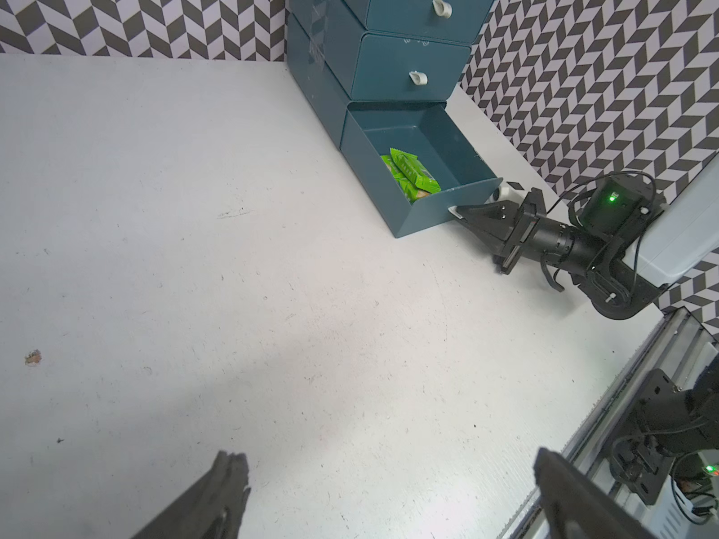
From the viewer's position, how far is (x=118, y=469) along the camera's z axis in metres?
0.228

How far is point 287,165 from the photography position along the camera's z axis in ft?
1.478

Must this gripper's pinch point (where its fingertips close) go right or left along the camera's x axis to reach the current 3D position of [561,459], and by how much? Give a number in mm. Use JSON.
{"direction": "right", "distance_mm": 50}

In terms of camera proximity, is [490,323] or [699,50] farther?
[699,50]

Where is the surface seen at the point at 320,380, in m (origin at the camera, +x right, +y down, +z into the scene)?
(-0.038, 0.105, 0.299)

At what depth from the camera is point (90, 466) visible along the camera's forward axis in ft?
0.740

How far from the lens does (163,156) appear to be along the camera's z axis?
1.304 feet

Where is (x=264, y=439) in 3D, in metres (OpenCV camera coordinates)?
(-0.082, 0.140, 0.261)

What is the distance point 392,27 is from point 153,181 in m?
0.331

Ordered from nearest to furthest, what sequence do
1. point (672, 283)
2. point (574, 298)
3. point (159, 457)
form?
1. point (159, 457)
2. point (672, 283)
3. point (574, 298)

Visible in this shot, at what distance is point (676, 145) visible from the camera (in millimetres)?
505

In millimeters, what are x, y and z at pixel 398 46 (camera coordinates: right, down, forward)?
(51, -261, 393)

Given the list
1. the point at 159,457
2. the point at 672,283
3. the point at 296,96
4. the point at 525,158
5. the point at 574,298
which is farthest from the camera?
the point at 525,158

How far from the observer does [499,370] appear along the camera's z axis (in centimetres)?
36.0

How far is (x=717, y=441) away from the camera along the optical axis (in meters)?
0.285

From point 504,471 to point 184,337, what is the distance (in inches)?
13.47

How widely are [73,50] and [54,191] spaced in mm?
225

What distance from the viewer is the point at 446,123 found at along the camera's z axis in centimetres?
53.1

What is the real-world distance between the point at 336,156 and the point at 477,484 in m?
0.448

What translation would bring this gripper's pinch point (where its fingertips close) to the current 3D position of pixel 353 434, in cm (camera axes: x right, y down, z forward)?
(-1.0, 9.2, 18.8)

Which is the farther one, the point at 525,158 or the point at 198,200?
the point at 525,158

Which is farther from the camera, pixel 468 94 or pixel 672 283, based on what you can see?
pixel 468 94

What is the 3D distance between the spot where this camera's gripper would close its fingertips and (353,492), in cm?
20.9

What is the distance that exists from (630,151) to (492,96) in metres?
0.322

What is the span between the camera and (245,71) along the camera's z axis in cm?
54.1

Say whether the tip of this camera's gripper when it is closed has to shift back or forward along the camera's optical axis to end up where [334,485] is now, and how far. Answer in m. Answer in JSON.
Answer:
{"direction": "forward", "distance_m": 0.163}

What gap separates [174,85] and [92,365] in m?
0.390
